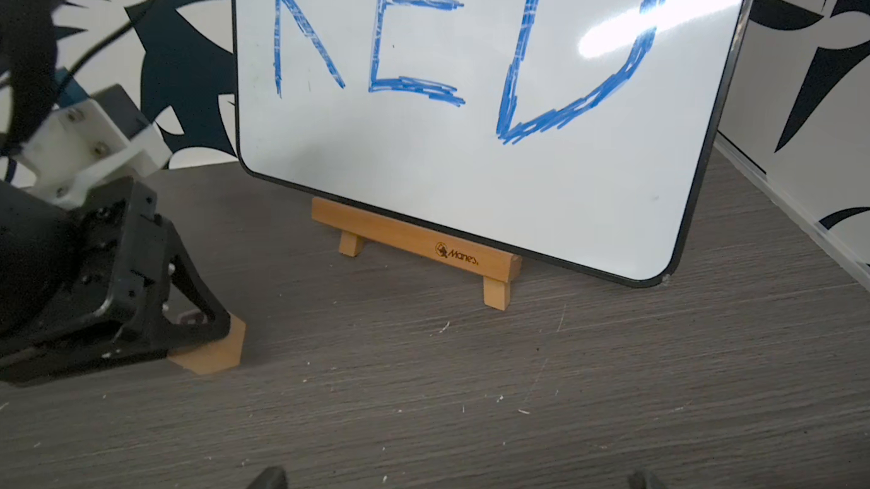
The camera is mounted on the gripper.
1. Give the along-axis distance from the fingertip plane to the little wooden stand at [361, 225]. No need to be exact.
around 10 in
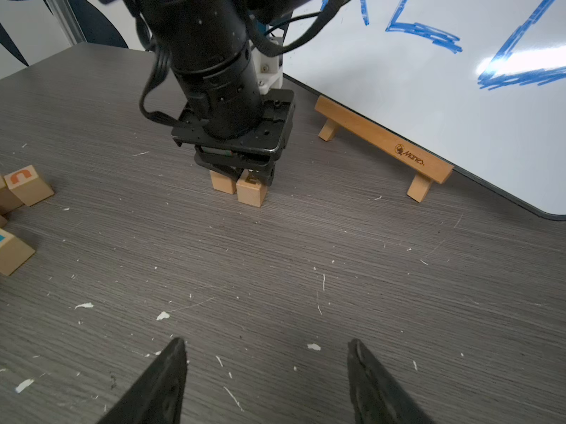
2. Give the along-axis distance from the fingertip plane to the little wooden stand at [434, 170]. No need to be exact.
around 7 in
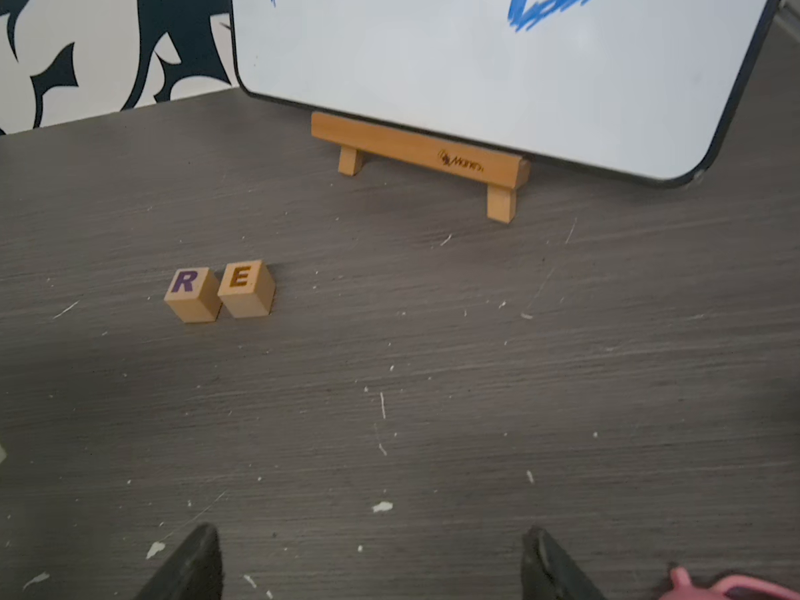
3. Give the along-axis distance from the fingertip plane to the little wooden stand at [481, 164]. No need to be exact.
around 10 in
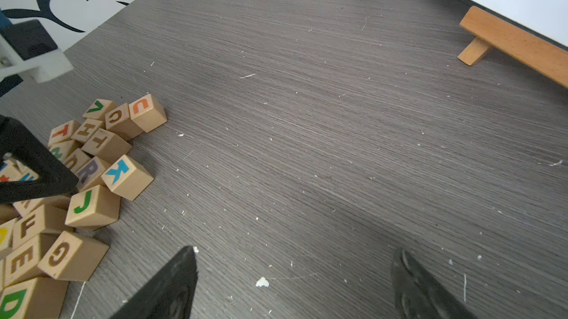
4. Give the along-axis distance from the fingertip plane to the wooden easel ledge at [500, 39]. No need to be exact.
around 7 in
